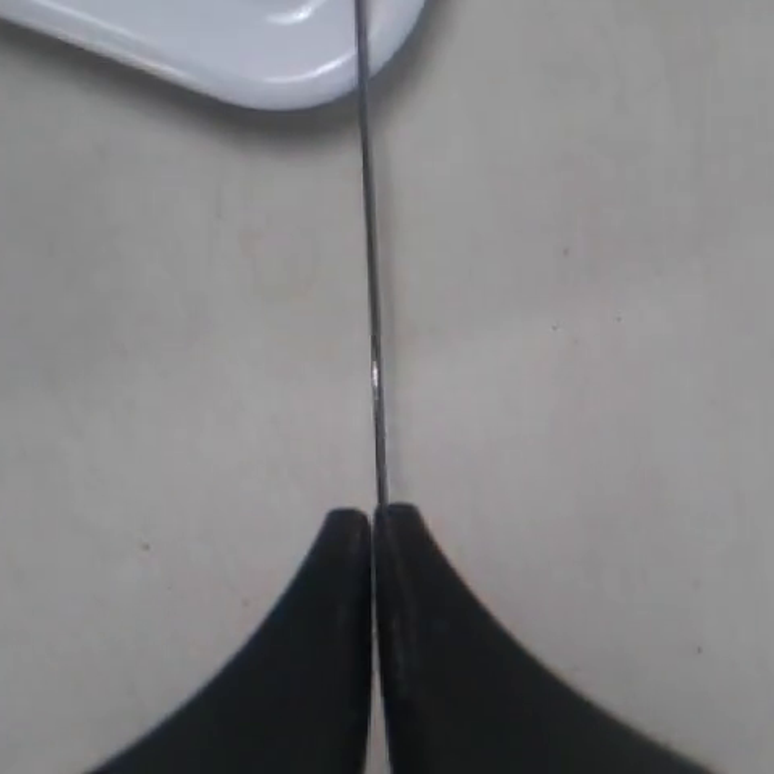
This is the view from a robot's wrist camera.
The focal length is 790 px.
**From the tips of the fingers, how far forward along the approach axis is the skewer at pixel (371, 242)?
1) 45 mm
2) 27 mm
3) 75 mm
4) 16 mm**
3

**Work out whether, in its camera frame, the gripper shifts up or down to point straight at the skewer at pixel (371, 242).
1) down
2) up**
2

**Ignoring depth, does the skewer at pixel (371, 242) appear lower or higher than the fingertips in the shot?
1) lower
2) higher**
2

